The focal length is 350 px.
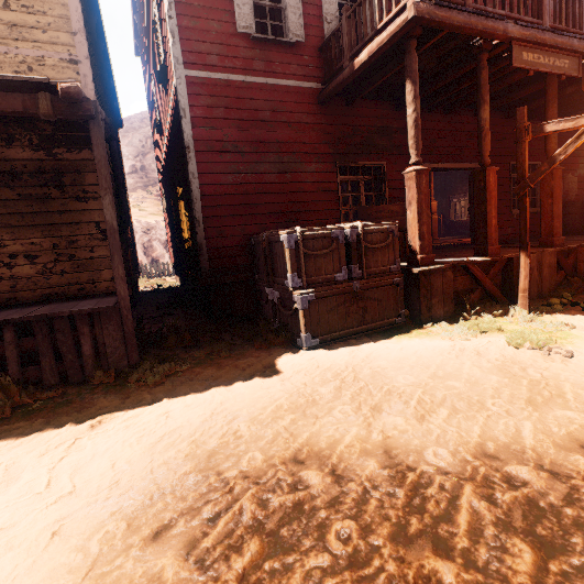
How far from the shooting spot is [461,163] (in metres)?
9.41

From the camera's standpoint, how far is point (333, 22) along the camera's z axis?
7730 mm

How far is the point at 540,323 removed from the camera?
5.21 meters

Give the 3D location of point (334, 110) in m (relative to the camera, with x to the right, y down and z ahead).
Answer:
(1.01, -4.21, 8.02)

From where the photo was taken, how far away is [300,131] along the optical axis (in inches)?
307

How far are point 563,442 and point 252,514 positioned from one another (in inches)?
90.1

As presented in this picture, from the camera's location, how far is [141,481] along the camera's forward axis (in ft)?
8.83

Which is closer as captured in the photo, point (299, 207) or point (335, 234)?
point (335, 234)

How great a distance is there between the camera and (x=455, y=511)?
80.7 inches

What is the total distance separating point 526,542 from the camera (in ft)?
5.89

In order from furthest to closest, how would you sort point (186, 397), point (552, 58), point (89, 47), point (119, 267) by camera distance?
point (89, 47)
point (552, 58)
point (119, 267)
point (186, 397)

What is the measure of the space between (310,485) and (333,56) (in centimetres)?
790

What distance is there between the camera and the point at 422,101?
858 centimetres

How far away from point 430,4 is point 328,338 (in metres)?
5.09

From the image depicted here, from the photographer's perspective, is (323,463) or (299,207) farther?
(299,207)

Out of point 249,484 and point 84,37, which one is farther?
point 84,37

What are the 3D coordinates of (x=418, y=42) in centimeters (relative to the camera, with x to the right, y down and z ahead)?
(217, -425, 579)

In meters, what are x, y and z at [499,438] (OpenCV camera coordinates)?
(1.61, 1.13, 2.66)

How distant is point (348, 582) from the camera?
5.64ft

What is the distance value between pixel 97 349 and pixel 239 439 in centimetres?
318

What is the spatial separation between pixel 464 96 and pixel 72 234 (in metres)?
9.29

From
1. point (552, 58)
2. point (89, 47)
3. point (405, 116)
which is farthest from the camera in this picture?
point (405, 116)

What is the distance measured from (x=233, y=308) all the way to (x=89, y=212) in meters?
3.21
